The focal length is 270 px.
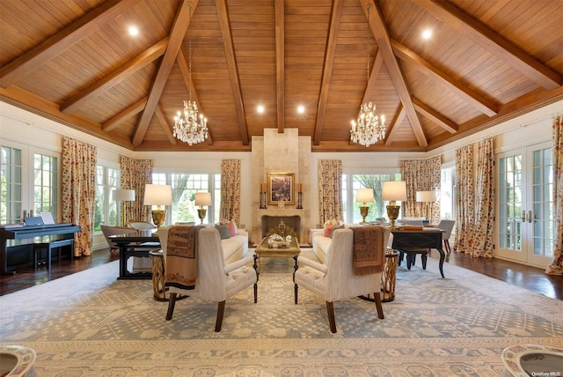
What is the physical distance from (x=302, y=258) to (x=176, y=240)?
1.40m

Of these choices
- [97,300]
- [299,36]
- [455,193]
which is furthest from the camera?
[455,193]

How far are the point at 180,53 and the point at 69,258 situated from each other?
5.24 m

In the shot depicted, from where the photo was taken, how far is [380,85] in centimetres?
714

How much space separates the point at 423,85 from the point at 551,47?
2642mm

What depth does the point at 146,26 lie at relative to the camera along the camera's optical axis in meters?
5.34

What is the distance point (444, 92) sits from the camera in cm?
652

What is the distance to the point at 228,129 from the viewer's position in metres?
8.48

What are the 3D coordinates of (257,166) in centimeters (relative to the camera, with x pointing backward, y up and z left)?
(-857, 72, 78)

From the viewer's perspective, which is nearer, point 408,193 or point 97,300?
point 97,300

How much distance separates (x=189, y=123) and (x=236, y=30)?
2.57 m

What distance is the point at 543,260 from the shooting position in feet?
16.3

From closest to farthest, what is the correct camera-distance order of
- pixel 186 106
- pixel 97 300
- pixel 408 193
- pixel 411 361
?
1. pixel 411 361
2. pixel 97 300
3. pixel 186 106
4. pixel 408 193

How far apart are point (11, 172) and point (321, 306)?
20.1 ft

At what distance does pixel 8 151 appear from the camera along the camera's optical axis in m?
4.98

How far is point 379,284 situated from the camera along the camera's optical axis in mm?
2918

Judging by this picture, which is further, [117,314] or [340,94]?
[340,94]

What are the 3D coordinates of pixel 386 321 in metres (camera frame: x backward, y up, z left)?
(-2.83, -1.41, -1.12)

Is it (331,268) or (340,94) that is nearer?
(331,268)

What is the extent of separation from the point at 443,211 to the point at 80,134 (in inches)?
403

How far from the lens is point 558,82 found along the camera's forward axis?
177 inches

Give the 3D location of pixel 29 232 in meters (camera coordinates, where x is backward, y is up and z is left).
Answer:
(-4.53, -0.76, 4.28)

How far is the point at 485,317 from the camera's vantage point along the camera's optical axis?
2.90 m
